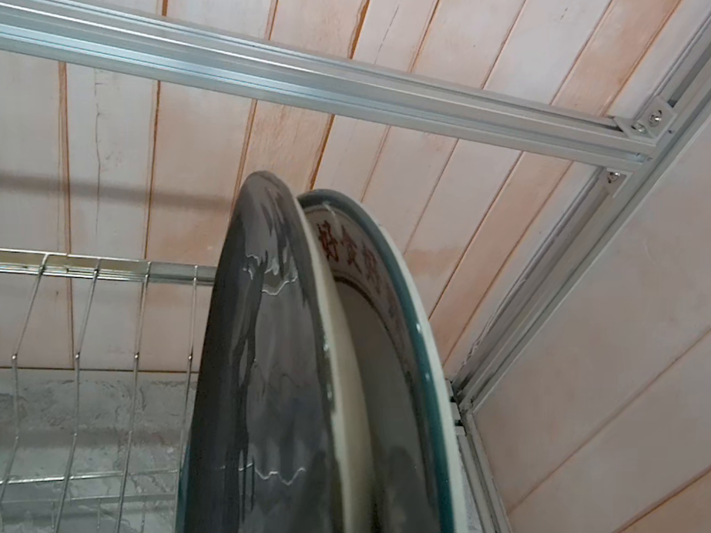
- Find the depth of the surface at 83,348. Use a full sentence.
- From the viewpoint of this photo, the surface at 83,348 is 565 mm away.
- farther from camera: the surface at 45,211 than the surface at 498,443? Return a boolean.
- false
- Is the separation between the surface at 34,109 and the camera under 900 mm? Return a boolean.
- true
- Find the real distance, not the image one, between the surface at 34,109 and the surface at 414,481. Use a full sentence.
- The real-world distance between the surface at 34,109 and the surface at 414,481 is approximately 413 mm.
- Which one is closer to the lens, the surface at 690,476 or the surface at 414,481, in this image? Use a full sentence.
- Comparing the surface at 690,476 and the surface at 414,481, the smaller distance from the camera belongs to the surface at 414,481.
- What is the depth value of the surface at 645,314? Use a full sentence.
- The distance from the camera to the surface at 645,314 is 491 mm.
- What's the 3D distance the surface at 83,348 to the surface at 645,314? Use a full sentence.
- As the crow flies, the surface at 83,348 to the surface at 645,314 is 562 mm.
